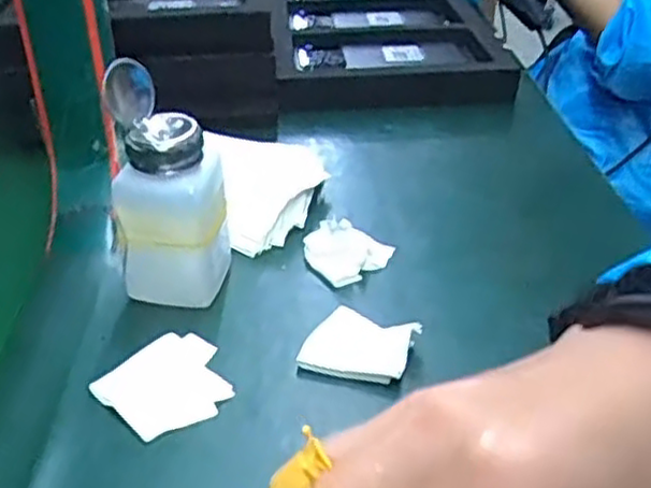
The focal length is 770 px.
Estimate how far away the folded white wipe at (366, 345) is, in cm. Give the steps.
Edge pixels: (305, 339), (407, 362)
True size ~ 5.6 cm
Size in pixels = sqrt((407 - 305)**2 + (362 - 339)**2) = 105 px
Depth = focal length * true size / size in pixels = 770 * 5.6 / 105 = 41.1 cm
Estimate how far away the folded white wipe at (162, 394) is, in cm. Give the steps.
Edge pixels: (116, 413), (216, 347)
True size ~ 6.1 cm
Size in pixels = sqrt((216 - 116)**2 + (413 - 347)**2) = 120 px
Depth = focal length * true size / size in pixels = 770 * 6.1 / 120 = 39.1 cm
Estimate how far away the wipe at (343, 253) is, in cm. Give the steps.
Edge pixels: (311, 231), (379, 270)
True size ~ 4.8 cm
Size in pixels = sqrt((379 - 311)**2 + (270 - 231)**2) = 78 px
Depth = focal length * true size / size in pixels = 770 * 4.8 / 78 = 47.4 cm
